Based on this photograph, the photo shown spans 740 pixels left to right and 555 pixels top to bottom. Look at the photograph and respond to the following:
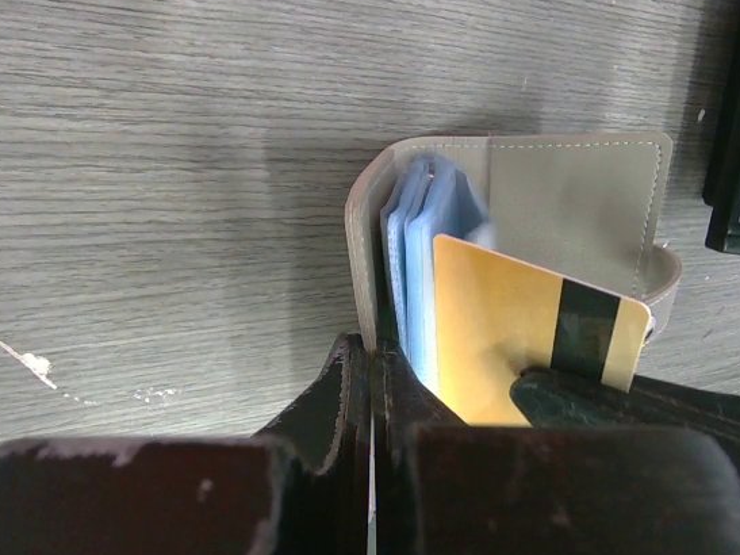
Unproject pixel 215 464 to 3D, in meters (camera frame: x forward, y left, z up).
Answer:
(0.033, 0.010, -0.012)

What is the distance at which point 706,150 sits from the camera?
0.244 metres

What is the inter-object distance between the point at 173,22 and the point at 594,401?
0.468 feet

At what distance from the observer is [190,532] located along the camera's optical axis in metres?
0.030

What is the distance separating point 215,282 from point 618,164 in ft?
0.448

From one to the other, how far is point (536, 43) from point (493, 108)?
27mm

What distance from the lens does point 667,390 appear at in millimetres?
121

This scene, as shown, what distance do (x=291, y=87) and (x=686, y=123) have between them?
0.591ft

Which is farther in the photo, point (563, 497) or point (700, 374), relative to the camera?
point (700, 374)

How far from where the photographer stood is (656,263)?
0.180m

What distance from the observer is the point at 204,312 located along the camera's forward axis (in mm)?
175

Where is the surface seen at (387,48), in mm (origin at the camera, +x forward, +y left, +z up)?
(166, -5, 71)

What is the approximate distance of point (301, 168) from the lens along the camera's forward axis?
0.170 metres

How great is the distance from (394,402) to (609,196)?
0.121m

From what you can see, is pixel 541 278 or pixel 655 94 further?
pixel 655 94

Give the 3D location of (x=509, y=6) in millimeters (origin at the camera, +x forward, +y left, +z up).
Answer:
(177, -47, 91)

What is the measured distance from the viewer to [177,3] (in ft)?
0.456

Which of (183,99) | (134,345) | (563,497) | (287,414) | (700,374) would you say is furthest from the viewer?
(700,374)

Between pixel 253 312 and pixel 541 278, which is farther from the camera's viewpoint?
pixel 253 312

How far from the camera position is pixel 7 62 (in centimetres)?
13.0

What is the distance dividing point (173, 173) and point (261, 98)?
34mm

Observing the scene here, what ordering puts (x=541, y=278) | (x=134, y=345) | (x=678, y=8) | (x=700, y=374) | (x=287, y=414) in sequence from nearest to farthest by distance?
(x=287, y=414), (x=541, y=278), (x=134, y=345), (x=678, y=8), (x=700, y=374)

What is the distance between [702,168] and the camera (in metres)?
0.249
